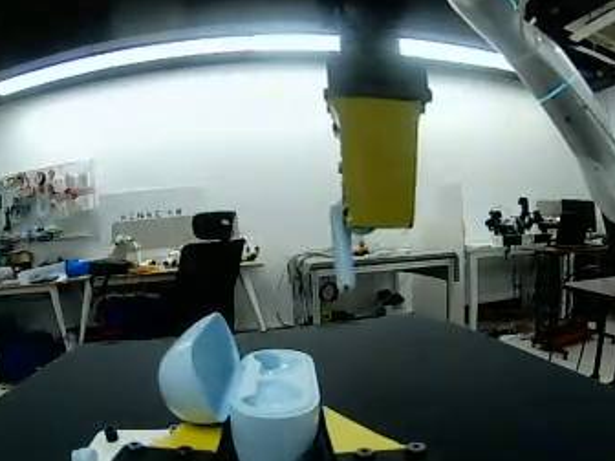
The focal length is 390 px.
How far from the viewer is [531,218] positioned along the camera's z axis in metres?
2.988

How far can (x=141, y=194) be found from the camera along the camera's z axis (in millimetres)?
2967

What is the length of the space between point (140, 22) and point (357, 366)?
3179mm

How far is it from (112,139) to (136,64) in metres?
0.740

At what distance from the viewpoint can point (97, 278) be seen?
2.433 metres

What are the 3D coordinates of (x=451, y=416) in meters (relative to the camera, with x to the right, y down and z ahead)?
(0.137, 0.169, 0.311)

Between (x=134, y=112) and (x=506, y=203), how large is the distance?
11.413 feet

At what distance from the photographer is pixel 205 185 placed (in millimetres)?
3038

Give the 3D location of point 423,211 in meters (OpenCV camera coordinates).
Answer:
(1.006, -0.177, 3.246)

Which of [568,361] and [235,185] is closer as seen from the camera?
[568,361]

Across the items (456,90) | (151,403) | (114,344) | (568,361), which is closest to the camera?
(151,403)

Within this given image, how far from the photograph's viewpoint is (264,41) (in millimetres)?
2728

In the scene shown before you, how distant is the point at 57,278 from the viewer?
2.353 m

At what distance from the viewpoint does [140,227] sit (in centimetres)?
294.3

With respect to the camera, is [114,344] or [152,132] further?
[152,132]

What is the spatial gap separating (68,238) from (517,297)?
4.118 m

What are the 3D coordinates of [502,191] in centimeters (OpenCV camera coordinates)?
(186.7, -40.8, 336.3)

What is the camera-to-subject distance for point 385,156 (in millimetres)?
100

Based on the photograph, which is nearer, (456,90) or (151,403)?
(151,403)

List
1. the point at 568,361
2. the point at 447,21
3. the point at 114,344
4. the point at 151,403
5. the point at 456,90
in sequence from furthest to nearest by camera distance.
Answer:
the point at 456,90 > the point at 447,21 > the point at 568,361 > the point at 114,344 > the point at 151,403

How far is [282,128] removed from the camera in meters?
3.155

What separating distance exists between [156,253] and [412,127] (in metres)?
3.068

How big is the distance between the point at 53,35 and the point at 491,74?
4.166m
